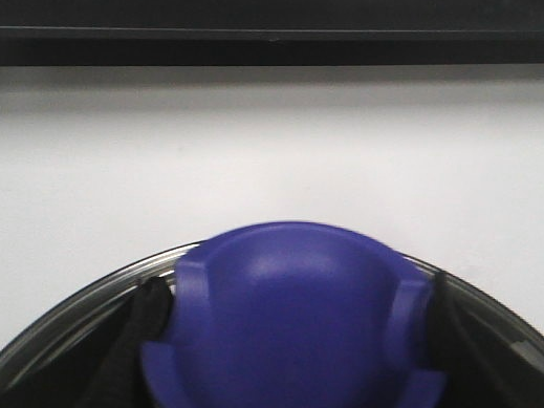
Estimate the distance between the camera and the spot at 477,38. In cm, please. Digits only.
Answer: 33
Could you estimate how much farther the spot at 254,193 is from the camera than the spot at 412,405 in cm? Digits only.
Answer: 33
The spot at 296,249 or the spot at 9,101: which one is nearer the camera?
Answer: spot at 296,249
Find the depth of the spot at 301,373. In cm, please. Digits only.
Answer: 11
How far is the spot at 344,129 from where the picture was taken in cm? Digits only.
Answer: 41
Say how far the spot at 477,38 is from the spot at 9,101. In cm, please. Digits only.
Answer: 32
